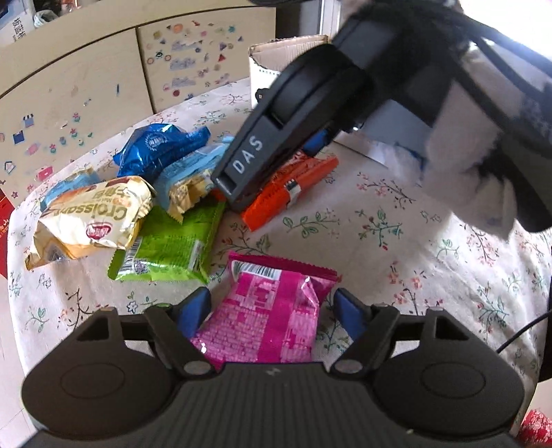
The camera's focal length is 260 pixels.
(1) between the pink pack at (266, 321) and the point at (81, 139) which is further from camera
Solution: The point at (81, 139) is farther.
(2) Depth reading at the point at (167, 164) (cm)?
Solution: The camera is 20 centimetres from the point at (167, 164).
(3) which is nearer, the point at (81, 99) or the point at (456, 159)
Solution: The point at (456, 159) is in front.
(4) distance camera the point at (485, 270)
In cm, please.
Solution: The camera is 17 centimetres from the point at (485, 270).
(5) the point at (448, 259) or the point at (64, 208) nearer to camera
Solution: The nearer one is the point at (64, 208).
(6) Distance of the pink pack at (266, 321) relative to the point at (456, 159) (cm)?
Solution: Roughly 11 centimetres in a straight line.
